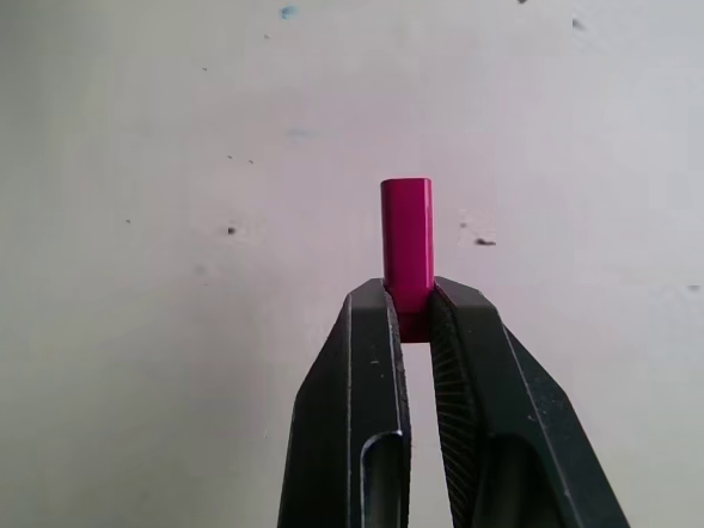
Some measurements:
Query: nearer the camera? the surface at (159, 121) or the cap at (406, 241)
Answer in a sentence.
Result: Looking at the surface at (159, 121) and the cap at (406, 241), the camera sits closer to the cap at (406, 241).
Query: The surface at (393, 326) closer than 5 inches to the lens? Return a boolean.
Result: true
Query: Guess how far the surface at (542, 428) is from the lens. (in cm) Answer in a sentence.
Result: The estimated depth of the surface at (542, 428) from the camera is 6.1 centimetres.
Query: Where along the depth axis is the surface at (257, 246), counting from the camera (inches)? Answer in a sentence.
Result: From the lens, the surface at (257, 246) is about 5.2 inches away.
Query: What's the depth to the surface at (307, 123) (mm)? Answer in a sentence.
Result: In camera coordinates, the surface at (307, 123) has a depth of 140 millimetres.
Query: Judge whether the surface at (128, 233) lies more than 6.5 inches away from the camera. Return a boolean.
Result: false
